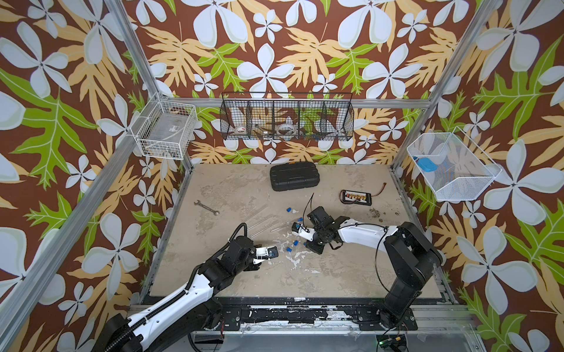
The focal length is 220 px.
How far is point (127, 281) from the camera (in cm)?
75.3
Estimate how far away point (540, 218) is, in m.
0.552
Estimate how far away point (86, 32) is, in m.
0.609
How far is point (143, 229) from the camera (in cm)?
85.8
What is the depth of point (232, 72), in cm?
86.5
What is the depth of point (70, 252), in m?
0.513
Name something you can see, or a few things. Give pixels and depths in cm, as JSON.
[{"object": "battery charging board with wires", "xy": [347, 196], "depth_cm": 107.9}, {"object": "white wire basket", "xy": [164, 128], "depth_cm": 87.0}, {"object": "small steel wrench", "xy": [198, 202], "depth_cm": 107.6}, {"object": "black plastic case", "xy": [290, 175], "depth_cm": 110.2}, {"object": "blue object in basket", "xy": [427, 165], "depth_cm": 87.2}, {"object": "black wire basket", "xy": [260, 116], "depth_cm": 101.8}]
